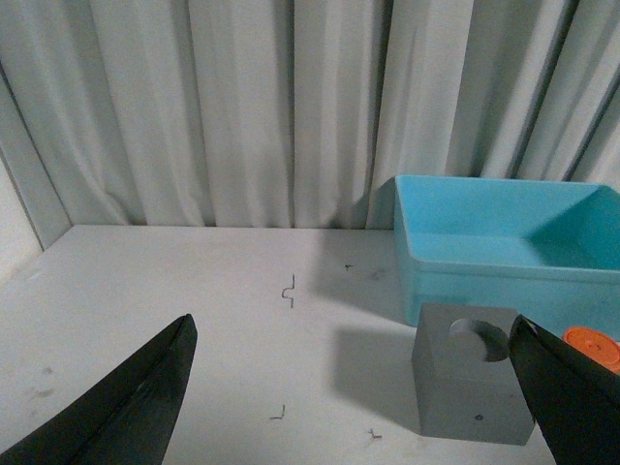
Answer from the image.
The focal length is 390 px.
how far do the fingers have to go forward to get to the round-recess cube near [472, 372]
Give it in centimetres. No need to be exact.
14 cm

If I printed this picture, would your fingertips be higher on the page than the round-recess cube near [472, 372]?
yes

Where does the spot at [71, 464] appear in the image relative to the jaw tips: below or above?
below

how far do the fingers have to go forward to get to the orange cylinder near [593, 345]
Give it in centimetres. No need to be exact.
16 cm

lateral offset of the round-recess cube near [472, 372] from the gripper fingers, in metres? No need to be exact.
right by 0.12 m

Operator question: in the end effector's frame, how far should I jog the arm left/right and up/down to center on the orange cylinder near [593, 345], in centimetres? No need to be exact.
right by 24 cm / down by 18 cm

